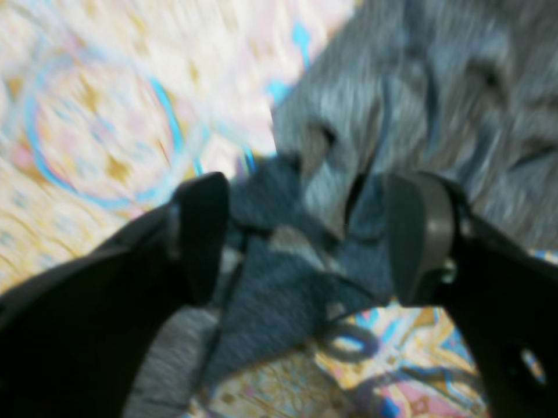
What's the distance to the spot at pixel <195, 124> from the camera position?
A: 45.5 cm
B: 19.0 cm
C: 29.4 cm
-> B: 19.0 cm
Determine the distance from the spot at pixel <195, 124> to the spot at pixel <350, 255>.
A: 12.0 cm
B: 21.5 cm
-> A: 12.0 cm
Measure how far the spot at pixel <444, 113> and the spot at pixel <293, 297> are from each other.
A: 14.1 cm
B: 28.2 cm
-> A: 14.1 cm
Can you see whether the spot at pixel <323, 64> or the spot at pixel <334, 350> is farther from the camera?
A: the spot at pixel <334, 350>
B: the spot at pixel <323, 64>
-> A: the spot at pixel <334, 350>
